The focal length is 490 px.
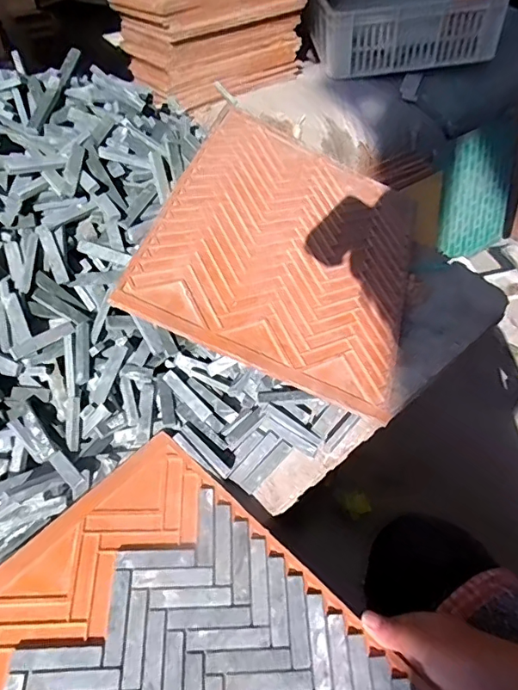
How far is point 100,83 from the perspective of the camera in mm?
541

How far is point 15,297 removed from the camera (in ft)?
1.522

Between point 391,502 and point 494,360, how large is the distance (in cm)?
43.5

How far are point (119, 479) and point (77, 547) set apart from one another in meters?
0.063

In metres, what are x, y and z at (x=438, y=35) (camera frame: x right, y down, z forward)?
(0.422, -0.728, 1.152)

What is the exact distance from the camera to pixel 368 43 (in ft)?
3.639

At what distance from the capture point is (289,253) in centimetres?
55.0

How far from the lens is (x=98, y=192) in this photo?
49.7 centimetres

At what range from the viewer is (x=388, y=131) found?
1.117 m

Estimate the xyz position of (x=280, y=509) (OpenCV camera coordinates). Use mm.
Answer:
(20, 154, 457)

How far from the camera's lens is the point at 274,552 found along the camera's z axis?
1.354ft

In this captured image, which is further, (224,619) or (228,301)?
(228,301)

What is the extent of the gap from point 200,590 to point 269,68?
1.064 meters

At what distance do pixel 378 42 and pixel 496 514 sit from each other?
103.6 cm

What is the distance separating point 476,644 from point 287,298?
0.340 metres

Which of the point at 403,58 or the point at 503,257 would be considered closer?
the point at 403,58

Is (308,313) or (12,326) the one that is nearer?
(12,326)

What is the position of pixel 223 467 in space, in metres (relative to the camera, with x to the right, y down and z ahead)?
(-0.033, 0.114, 0.455)

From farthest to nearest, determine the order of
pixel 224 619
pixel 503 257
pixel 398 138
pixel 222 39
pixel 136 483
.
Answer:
pixel 503 257, pixel 398 138, pixel 222 39, pixel 136 483, pixel 224 619

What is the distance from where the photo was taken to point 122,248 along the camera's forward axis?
1.711 ft

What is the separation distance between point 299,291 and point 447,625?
0.332 meters

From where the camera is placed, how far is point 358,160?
1.079 metres

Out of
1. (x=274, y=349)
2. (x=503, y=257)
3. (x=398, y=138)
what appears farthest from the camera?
(x=503, y=257)
